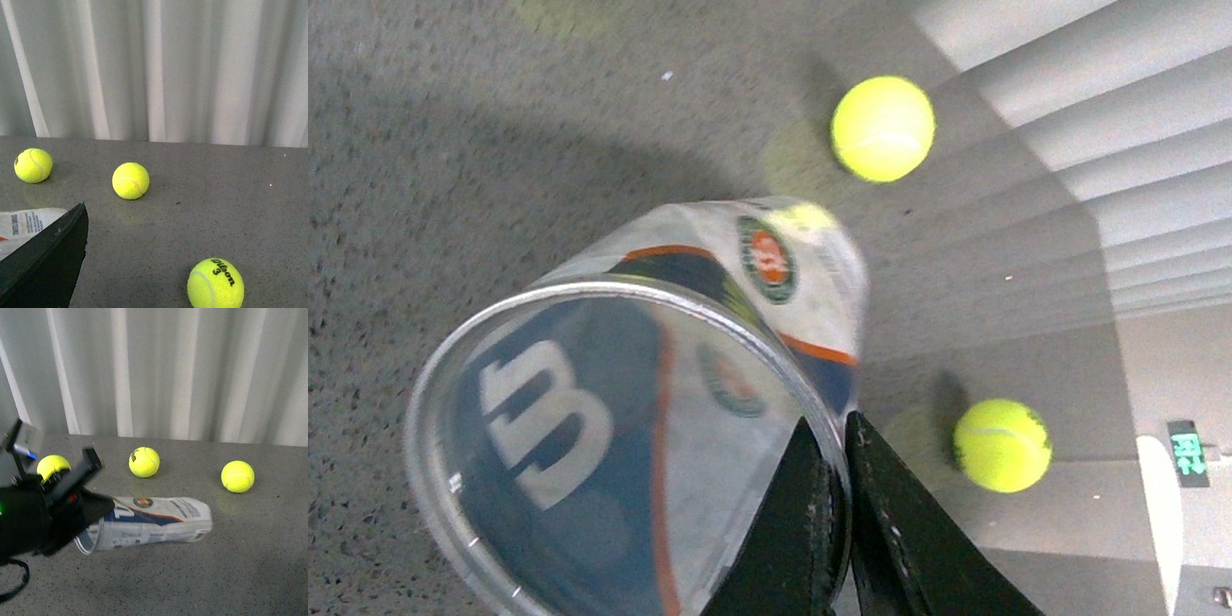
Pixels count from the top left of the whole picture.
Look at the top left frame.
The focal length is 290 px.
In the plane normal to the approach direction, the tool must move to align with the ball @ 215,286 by 3.1 centimetres right and 22.1 centimetres down.
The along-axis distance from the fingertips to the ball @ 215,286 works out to 12.1 centimetres.
